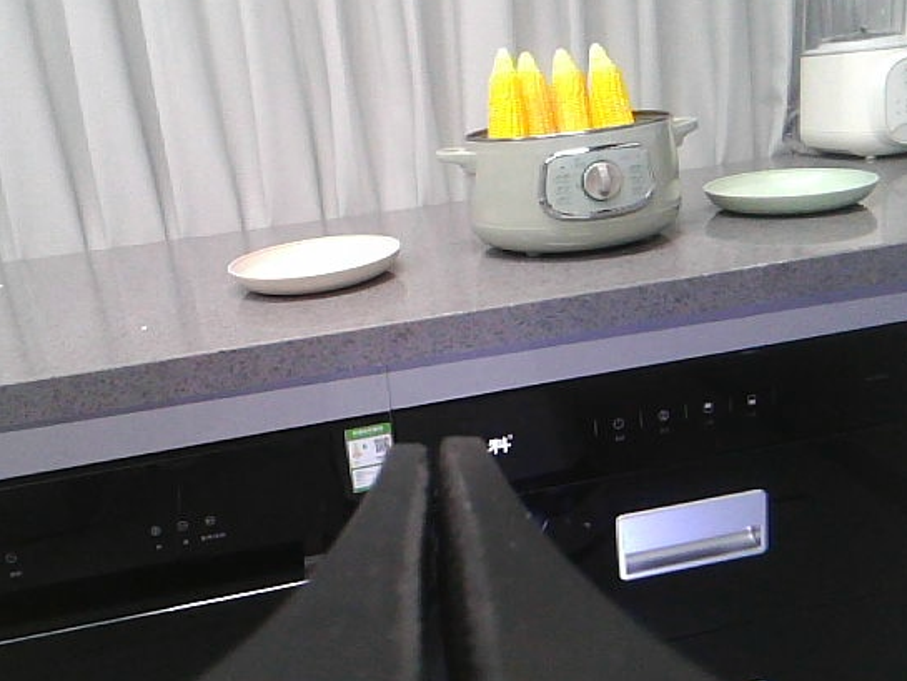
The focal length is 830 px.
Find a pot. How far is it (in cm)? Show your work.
Pixel: (588, 190)
Edge pixels: (472, 197), (678, 173)
Span in pixels = √((678 - 472)² + (197 - 173)²) = 207 px
Physical span ≈ 22.6 cm
Distance from the camera = focal length · physical span / span in pixels = 830 · 22.6 / 207 = 90.6 cm
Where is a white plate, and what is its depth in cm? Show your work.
Pixel: (307, 257)
Edge pixels: (238, 279), (399, 249)
Span in pixels = √((399 - 238)² + (279 - 249)²) = 164 px
Physical span ≈ 18.6 cm
Distance from the camera = focal length · physical span / span in pixels = 830 · 18.6 / 164 = 94.1 cm
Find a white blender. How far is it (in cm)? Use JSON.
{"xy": [884, 67], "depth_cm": 121.3}
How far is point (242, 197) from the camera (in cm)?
133.4
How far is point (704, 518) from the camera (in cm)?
85.9
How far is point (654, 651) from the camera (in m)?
0.069
